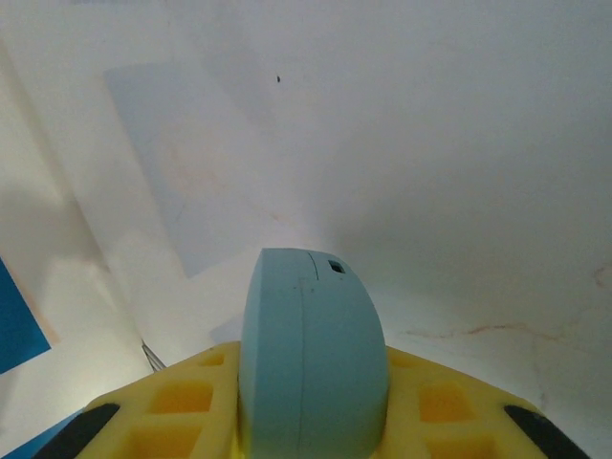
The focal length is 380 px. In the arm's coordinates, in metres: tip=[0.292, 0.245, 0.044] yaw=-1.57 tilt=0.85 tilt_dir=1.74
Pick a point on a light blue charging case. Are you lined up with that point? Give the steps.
Light blue charging case: at (310, 374)
Where the gripper would land if lowered vertically: (387, 304)
Gap right in the image ≈ 0.015 m (measured in the arm's xy plane; from this camera angle, the point appears left of the landing spot)
Gap up in the image ≈ 0.023 m (measured in the arm's xy plane; from this camera angle, the point appears below the landing spot)
Image right, in the arm's axes = (cos(yaw), sin(yaw)) = (cos(-1.57), sin(-1.57)) = (0.001, -1.000)
Image up, in the arm's axes = (-sin(yaw), cos(yaw)) = (1.000, 0.001)
Move = gap right * image right + gap up * image up = 0.015 * (0.001, -1.000) + 0.023 * (1.000, 0.001) = (0.023, -0.015) m
Target = tip + move = (0.292, 0.245) + (0.023, -0.015) = (0.315, 0.230) m
Length of the move = sqrt(0.023^2 + (-0.015)^2) = 0.027 m
Lined up (within 0.02 m)? 0.027 >= 0.02, so no
